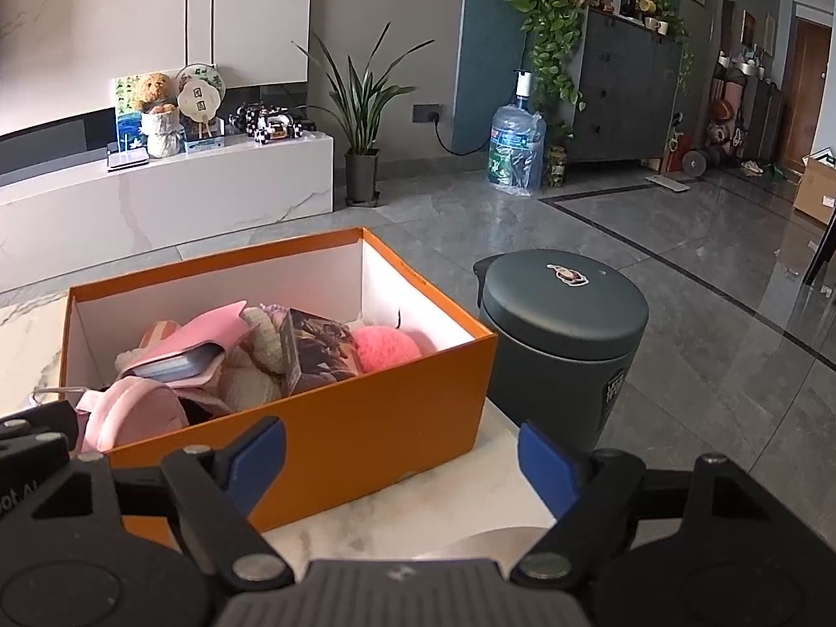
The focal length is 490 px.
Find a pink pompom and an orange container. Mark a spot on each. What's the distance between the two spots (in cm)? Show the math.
Pink pompom: pixel (381, 346), depth ≈ 37.9 cm
Orange container: pixel (363, 434), depth ≈ 30.7 cm
Difference in the image plane ≈ 5.3 cm
Depth difference = 37.9 - 30.7 = 7.2 cm
Straight-line distance = √(difference in the image plane² + depth difference²) = √(5.3² + 7.2²) = 8.9 cm
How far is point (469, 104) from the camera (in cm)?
227.3
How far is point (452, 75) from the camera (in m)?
2.146
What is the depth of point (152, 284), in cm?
38.7
